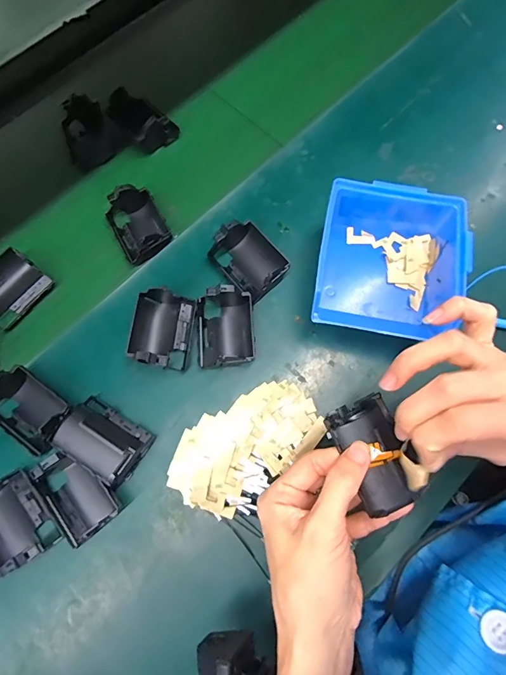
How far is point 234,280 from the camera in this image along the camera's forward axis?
0.39 meters

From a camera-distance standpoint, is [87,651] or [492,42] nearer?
[87,651]

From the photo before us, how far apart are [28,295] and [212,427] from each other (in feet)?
0.77

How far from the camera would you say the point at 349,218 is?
0.41 meters

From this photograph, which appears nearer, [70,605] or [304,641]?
[304,641]

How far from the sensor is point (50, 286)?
1.311ft

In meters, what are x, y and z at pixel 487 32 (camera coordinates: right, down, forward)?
(0.292, -0.379, 0.484)

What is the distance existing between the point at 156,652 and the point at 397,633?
0.19 metres

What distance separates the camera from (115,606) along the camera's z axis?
0.32m

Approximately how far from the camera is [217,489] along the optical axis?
32.9cm

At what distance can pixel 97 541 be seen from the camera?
0.33 m

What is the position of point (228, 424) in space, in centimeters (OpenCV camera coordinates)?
(-2.2, 7.8, 34.7)

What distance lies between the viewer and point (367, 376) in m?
0.37

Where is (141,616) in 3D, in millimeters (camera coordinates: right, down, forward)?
(-92, 229, 321)

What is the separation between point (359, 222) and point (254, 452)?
255mm

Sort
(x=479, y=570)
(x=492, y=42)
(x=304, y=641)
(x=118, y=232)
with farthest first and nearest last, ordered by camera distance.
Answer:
(x=492, y=42), (x=118, y=232), (x=479, y=570), (x=304, y=641)

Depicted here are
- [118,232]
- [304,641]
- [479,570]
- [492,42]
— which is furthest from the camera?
[492,42]

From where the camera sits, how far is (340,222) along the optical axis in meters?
0.40

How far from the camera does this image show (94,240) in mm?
418

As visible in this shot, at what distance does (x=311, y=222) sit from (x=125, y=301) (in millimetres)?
210

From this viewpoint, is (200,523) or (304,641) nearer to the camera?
(304,641)

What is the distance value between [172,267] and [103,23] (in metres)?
0.40

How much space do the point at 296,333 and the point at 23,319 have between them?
0.27m
